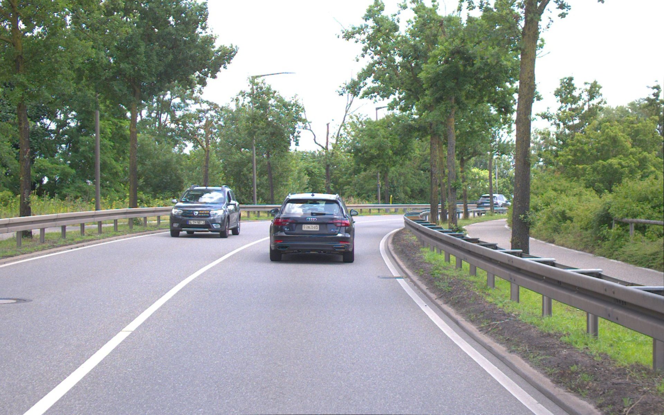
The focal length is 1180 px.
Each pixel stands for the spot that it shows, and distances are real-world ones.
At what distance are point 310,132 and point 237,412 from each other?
59889 mm

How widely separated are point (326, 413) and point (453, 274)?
1164cm

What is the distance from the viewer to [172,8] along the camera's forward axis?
136 feet

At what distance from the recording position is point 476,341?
12437 mm

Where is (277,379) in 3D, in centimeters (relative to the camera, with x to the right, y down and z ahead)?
(-43, 143, 970)

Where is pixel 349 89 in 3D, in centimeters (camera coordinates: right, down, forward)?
(67, -379, 3971)

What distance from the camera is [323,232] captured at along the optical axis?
23479 millimetres

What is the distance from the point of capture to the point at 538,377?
9.64m

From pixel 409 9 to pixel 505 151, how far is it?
23.1 m

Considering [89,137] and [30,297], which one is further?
[89,137]

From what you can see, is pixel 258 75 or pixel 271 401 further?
pixel 258 75

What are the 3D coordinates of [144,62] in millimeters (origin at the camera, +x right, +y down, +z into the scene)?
(-6344, -4794, 40598)

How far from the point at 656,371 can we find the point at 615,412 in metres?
1.69

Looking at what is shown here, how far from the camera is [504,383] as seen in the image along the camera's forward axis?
968cm

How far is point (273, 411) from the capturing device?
8328 mm

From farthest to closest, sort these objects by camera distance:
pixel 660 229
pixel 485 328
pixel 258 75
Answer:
1. pixel 258 75
2. pixel 660 229
3. pixel 485 328

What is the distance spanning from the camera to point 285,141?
216 ft

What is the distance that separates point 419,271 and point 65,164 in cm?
4717

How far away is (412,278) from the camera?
20997mm

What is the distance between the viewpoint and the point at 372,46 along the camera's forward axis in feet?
128

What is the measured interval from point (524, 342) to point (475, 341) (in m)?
1.22

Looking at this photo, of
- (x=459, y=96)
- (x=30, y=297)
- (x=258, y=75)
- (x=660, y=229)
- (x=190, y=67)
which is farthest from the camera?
(x=258, y=75)

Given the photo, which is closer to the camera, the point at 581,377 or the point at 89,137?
the point at 581,377
